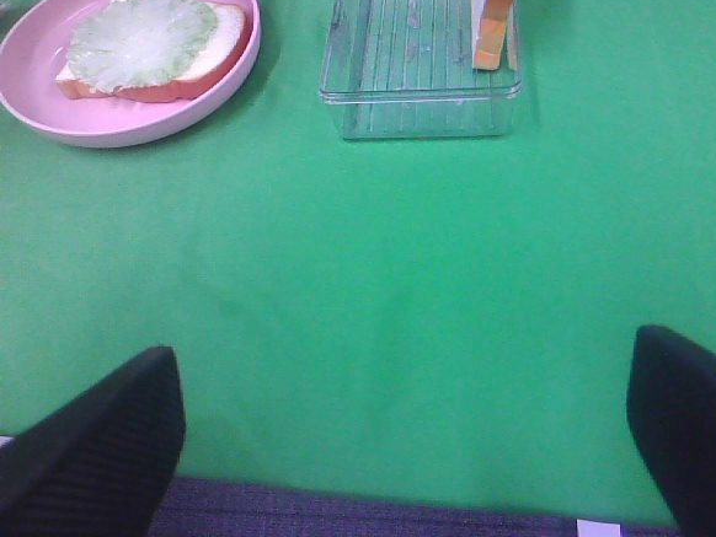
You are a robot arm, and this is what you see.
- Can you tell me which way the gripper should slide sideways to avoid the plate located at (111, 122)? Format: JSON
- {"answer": "right"}
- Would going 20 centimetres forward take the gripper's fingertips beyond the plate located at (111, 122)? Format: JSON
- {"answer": false}
